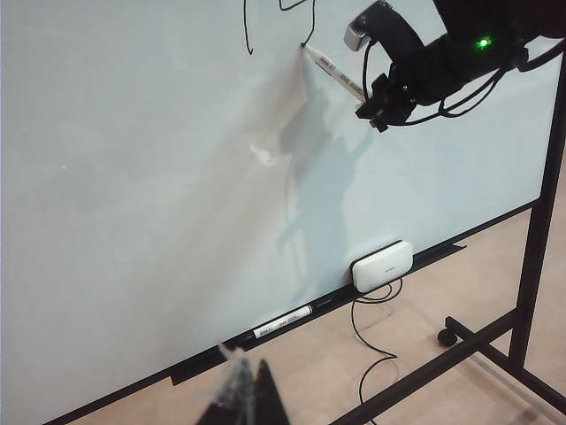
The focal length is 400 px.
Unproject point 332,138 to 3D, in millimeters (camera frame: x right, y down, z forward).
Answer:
(65, -115, 612)

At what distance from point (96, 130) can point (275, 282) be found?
0.346 m

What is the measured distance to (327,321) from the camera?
5.305 feet

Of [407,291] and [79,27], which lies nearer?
[79,27]

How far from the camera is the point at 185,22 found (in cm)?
46.3

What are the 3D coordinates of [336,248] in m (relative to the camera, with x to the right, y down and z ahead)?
(0.079, 0.060, 0.693)

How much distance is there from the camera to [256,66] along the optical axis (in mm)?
519

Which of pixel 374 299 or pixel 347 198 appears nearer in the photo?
pixel 347 198

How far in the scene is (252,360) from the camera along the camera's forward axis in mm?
1490

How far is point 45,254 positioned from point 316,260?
0.392 metres

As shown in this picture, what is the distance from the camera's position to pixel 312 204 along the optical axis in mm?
637

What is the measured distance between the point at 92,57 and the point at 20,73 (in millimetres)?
71

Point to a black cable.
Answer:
(367, 340)

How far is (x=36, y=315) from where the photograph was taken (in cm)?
49.9

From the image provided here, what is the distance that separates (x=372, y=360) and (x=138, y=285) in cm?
108.4

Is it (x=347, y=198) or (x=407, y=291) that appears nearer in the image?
(x=347, y=198)

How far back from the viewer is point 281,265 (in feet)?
2.135

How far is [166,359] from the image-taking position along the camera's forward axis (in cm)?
60.9
